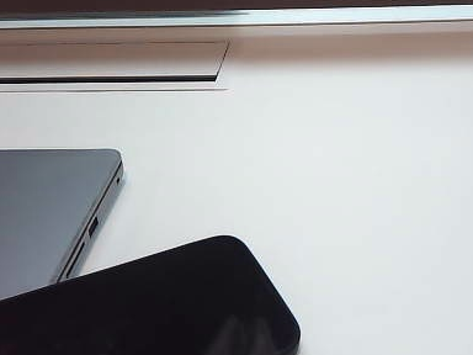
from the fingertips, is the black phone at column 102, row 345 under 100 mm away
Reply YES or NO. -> NO
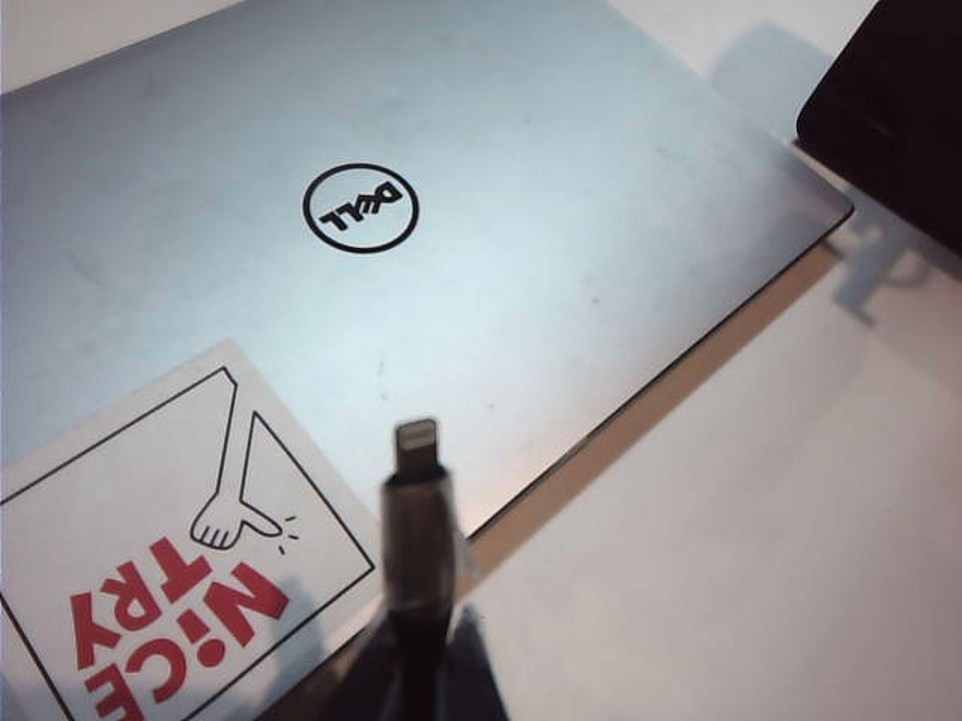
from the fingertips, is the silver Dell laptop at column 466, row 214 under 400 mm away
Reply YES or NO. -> YES
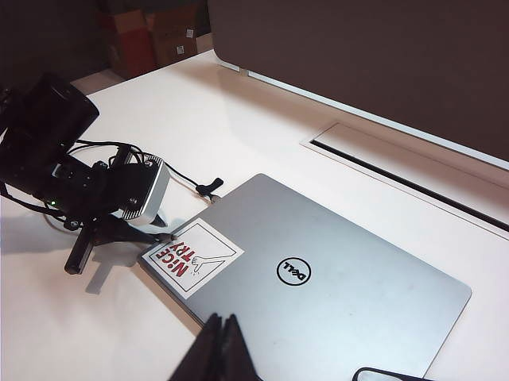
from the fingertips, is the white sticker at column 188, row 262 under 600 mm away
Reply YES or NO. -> YES
